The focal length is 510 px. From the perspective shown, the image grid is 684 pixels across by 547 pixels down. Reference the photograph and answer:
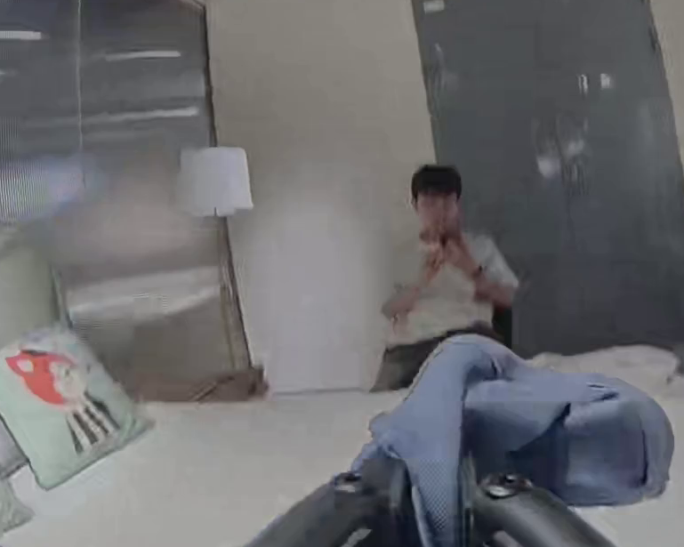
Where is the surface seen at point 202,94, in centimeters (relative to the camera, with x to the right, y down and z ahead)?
(-93.7, -112.2, 309.1)

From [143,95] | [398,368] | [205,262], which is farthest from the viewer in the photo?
[205,262]

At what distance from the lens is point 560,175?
8.712ft

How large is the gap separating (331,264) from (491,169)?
110.9cm

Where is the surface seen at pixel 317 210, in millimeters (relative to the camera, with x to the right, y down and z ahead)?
(-150, -378, 3057)

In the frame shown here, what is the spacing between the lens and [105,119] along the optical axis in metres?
2.215

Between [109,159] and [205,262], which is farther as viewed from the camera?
[205,262]

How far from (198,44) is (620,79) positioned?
2680 mm

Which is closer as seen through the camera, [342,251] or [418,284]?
[418,284]

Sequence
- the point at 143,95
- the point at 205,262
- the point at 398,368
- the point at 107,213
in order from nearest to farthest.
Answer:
the point at 398,368
the point at 107,213
the point at 143,95
the point at 205,262

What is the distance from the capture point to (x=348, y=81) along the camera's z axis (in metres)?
2.917

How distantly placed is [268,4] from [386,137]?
1.226 m

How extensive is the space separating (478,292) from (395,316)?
32.9 centimetres

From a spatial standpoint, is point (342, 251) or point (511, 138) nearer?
point (511, 138)

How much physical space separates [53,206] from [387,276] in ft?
6.080

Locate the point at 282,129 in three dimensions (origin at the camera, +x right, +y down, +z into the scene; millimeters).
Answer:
(-389, -882, 3064)

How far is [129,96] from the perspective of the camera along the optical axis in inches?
94.41

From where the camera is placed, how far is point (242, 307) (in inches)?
128.98

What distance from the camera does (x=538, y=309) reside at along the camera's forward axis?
2.792 metres

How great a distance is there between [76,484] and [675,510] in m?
1.227

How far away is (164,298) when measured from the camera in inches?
98.26

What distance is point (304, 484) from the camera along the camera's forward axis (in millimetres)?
952

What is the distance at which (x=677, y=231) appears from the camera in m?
2.499
